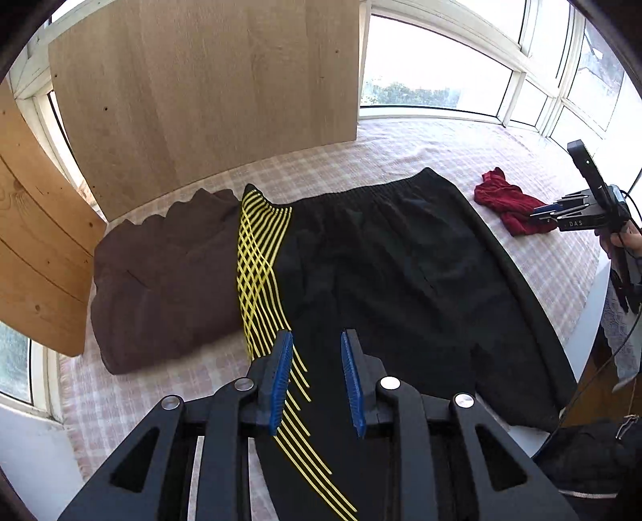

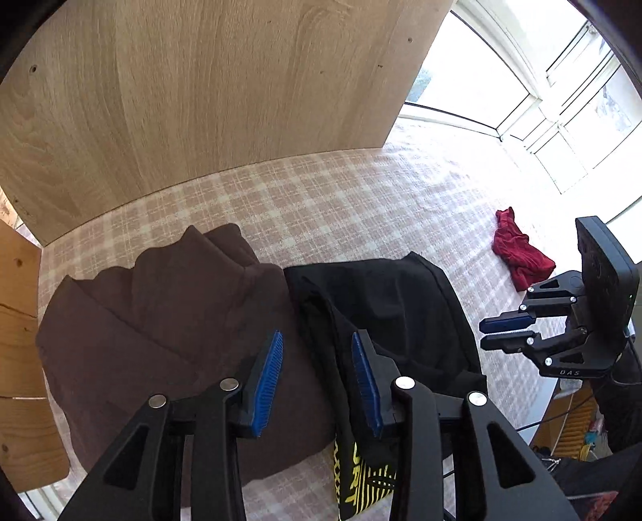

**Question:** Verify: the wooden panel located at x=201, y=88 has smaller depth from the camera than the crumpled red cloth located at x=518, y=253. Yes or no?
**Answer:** yes

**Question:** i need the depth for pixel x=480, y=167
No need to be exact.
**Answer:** 475 mm

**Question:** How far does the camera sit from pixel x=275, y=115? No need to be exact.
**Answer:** 253 mm

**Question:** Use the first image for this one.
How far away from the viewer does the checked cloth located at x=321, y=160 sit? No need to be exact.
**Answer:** 398 mm

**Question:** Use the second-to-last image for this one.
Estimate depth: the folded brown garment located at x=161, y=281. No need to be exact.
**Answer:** 214 mm

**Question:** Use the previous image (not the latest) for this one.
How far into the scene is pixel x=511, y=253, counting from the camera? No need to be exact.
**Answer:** 310 mm

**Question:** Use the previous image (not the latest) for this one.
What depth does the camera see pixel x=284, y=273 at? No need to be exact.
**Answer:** 252 mm

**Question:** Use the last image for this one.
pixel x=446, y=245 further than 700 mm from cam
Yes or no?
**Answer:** no

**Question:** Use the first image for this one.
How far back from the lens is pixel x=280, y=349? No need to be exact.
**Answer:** 96 mm

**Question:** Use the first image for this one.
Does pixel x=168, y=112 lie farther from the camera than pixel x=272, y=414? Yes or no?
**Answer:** yes

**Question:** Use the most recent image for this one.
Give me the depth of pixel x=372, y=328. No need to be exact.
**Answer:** 219 mm

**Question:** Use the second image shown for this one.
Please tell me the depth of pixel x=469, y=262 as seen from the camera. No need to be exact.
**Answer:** 318 mm

